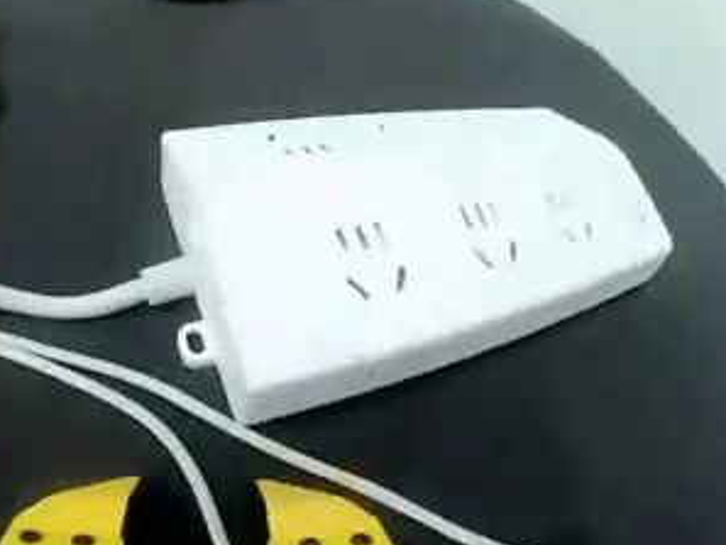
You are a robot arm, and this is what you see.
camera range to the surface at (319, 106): 252 millimeters.
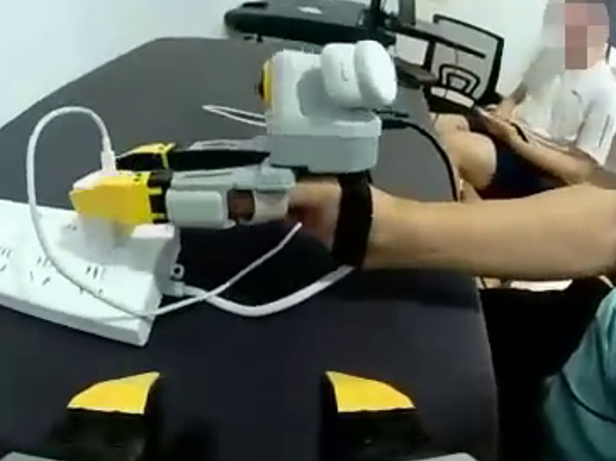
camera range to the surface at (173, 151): 240 millimeters.
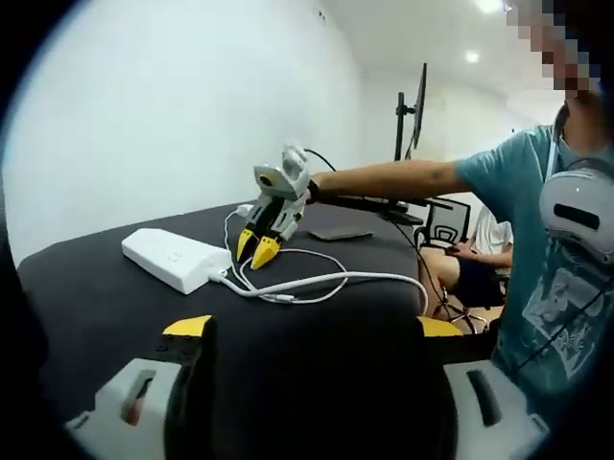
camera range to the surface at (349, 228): 569 millimeters.
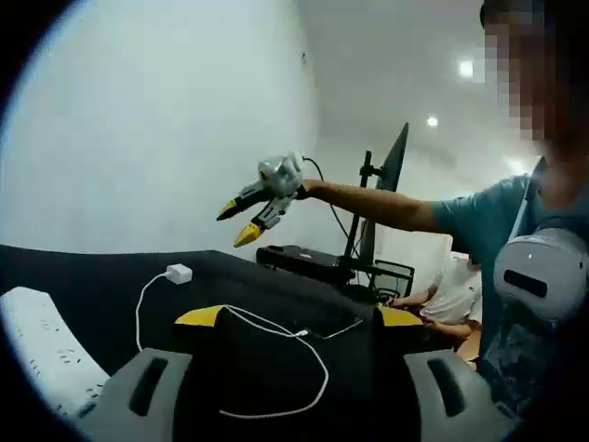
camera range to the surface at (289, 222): 2022 millimeters.
